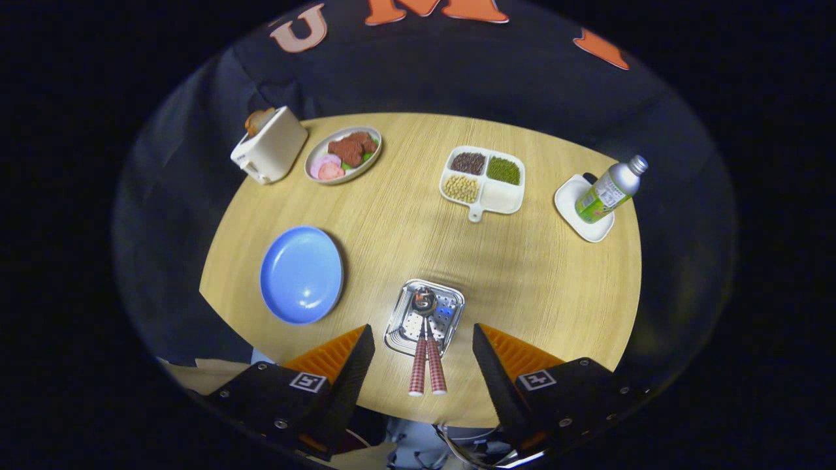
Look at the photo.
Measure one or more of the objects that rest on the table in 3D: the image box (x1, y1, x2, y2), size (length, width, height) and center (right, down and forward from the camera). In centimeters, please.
- white divided dish: [439, 146, 525, 223]; [16.7, 15.0, 1.7]; [11.7, -10.3, 36.4] cm

